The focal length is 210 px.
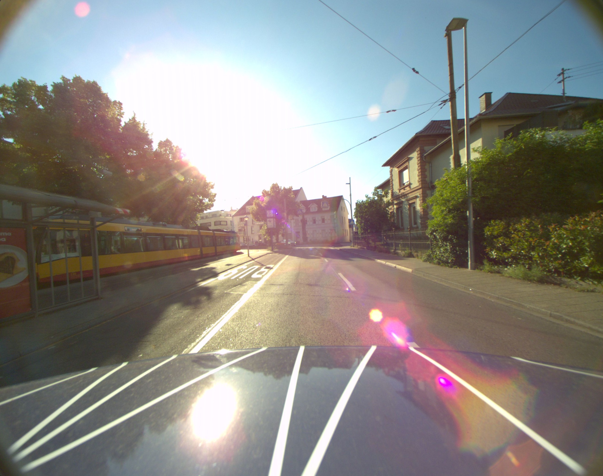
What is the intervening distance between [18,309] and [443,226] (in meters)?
12.0

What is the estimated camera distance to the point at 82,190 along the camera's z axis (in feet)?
49.0

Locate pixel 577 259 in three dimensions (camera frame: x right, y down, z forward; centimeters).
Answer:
(599, 42, 462)

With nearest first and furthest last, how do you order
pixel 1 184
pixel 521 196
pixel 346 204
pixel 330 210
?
pixel 521 196 → pixel 1 184 → pixel 330 210 → pixel 346 204

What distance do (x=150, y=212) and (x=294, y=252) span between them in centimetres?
1971

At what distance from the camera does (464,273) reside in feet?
25.3

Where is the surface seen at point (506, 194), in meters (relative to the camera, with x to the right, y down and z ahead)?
(7.18, -1.60, 7.46)

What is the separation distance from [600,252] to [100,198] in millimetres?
24022

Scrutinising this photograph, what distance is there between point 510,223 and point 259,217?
126ft

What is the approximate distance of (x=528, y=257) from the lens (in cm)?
568

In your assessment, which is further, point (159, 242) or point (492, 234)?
point (159, 242)

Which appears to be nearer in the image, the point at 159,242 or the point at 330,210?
the point at 159,242

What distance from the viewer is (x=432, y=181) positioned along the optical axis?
52.6 feet

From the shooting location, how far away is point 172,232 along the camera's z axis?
54.8ft

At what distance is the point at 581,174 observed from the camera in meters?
6.86

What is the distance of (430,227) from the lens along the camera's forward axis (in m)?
8.62

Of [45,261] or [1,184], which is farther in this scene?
[1,184]

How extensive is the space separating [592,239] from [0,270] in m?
11.8

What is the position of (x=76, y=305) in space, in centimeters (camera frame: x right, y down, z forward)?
(-639, 185, 600)

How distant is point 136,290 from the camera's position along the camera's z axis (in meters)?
7.58

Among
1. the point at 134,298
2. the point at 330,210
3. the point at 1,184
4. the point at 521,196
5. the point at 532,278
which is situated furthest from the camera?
the point at 330,210

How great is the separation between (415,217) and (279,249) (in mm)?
19066

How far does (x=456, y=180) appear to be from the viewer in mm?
7432
